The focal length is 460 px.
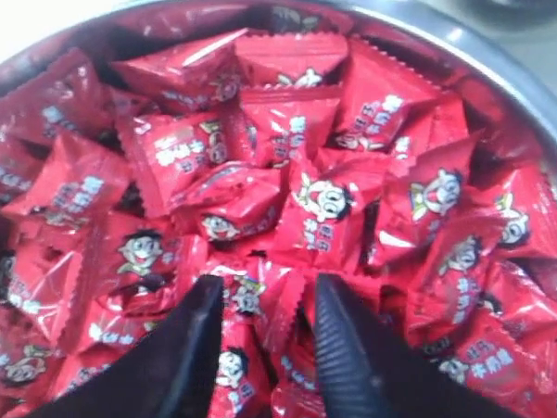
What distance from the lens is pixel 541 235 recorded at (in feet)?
0.441

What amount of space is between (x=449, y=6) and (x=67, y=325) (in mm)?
143

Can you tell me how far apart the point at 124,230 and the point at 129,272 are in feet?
0.045

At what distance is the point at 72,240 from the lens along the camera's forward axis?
0.140 meters

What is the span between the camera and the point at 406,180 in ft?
0.373

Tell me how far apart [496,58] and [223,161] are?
79 millimetres

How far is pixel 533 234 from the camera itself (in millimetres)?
135

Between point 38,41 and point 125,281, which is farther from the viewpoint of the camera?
point 125,281

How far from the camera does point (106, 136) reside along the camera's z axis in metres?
0.128

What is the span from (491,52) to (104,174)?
0.348 feet

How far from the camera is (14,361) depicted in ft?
0.456

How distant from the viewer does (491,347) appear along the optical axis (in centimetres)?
13.2

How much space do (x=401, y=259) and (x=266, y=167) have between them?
4.7 centimetres

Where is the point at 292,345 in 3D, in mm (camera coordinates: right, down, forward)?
(4, 37, 127)

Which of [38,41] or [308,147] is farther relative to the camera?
[308,147]

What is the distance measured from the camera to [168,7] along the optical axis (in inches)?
4.50

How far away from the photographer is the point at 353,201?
0.120m

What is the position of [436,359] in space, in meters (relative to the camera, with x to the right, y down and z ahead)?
(0.044, 0.042, 0.133)

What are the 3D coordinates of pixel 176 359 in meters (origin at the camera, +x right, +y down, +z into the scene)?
(-0.017, 0.026, 0.080)

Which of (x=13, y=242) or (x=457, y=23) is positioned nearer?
(x=457, y=23)

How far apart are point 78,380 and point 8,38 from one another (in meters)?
0.098
